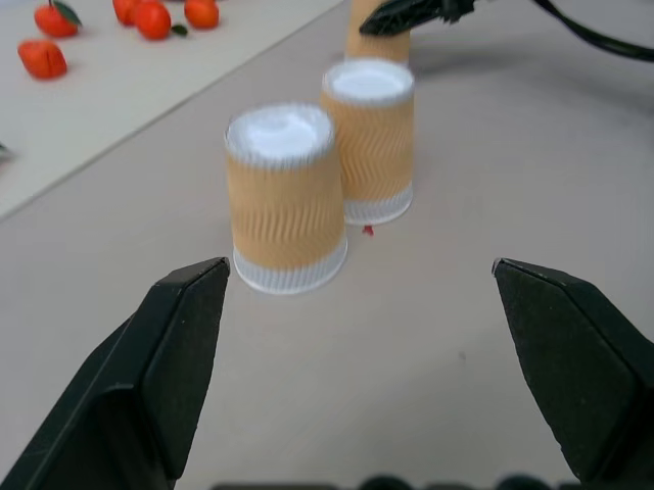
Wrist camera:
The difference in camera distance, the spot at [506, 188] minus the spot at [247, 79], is -11.7 centimeters.
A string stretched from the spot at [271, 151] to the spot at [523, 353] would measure 14.2 centimeters.
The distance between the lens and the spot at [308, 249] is 21.7 centimeters.
